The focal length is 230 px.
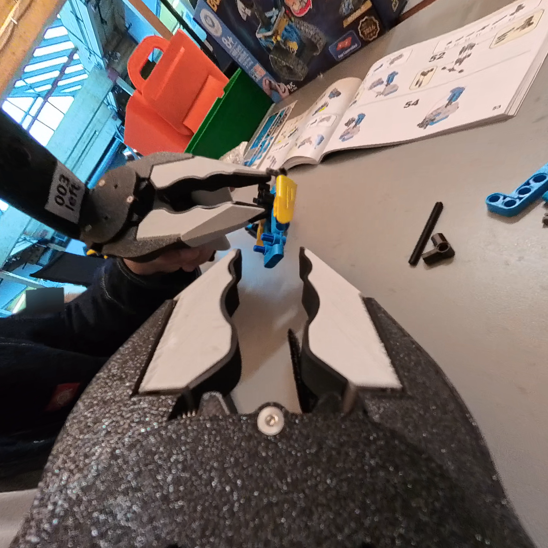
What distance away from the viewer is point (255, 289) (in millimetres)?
277

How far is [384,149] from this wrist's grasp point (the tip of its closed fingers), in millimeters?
167

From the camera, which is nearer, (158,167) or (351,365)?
(351,365)

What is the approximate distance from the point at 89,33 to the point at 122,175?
6899 mm

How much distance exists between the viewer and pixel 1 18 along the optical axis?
308.5cm

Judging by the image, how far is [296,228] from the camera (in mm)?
274

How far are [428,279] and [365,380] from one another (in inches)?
4.26

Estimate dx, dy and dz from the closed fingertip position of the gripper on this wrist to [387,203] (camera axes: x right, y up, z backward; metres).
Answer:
(0.095, 0.044, -0.039)

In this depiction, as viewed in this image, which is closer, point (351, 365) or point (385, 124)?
point (351, 365)

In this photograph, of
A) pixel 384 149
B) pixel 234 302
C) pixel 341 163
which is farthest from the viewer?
pixel 341 163

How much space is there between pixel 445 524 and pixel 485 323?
10.8 cm

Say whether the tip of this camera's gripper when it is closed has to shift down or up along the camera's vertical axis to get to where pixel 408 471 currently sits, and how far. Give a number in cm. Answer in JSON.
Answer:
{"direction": "down", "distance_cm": 5.3}

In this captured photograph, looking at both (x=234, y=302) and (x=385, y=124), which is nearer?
(x=234, y=302)

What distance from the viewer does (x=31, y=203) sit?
0.16 meters

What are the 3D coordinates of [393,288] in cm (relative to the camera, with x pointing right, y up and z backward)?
(8.1, -1.0, -15.6)

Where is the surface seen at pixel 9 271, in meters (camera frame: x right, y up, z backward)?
(-5.440, 0.056, -4.730)

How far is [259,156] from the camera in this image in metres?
0.49

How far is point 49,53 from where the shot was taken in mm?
4329

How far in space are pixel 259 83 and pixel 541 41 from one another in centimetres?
53.0

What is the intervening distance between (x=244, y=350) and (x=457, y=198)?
21.8 centimetres

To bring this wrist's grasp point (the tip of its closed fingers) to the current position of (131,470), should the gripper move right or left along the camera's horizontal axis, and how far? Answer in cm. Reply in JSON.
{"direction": "left", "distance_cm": 2.7}

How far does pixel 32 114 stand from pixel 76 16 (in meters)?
2.01

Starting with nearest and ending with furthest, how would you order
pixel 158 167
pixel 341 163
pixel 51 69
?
pixel 158 167 < pixel 341 163 < pixel 51 69

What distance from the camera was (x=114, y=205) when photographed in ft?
0.62

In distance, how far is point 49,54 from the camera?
4.34m

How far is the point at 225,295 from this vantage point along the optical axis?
0.312 feet

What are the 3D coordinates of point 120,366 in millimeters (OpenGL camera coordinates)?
(-45, -27, -68)
